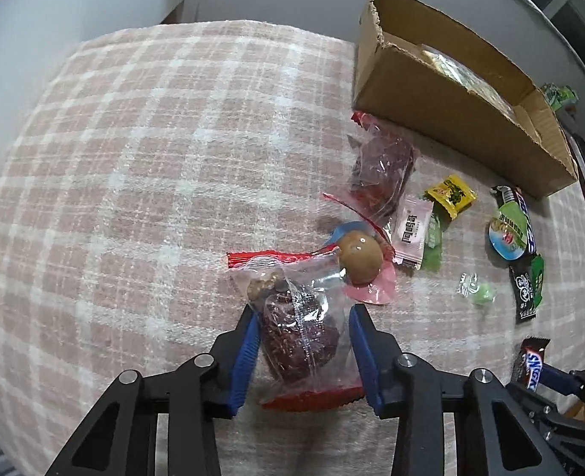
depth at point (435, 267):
0.15 metres
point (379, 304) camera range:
0.14 metres
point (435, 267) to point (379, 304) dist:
0.05 metres
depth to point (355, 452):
0.11 metres
